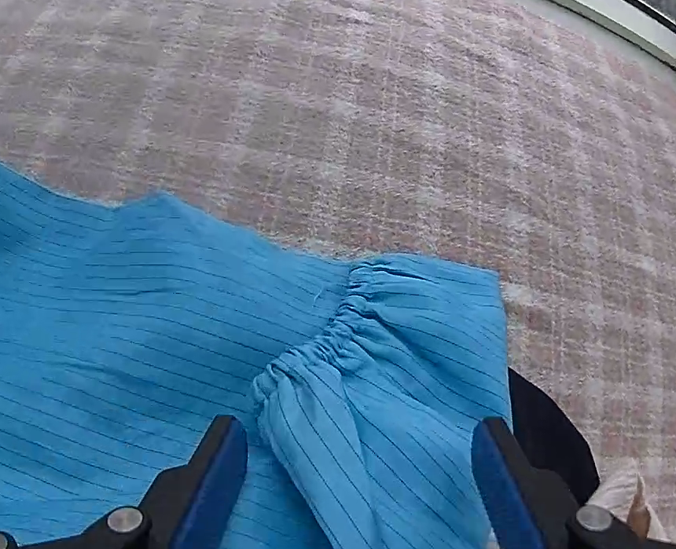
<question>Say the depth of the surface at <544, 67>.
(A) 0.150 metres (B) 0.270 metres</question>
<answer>B</answer>
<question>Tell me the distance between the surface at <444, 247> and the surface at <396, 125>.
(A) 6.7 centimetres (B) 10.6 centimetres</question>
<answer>A</answer>
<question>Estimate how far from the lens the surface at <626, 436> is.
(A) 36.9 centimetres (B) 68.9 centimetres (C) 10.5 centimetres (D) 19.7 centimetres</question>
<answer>D</answer>
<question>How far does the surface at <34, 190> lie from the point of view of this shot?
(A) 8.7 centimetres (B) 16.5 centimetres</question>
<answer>B</answer>
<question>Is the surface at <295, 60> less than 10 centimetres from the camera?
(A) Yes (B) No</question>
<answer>B</answer>
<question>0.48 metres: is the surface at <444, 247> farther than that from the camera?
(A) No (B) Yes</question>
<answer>A</answer>
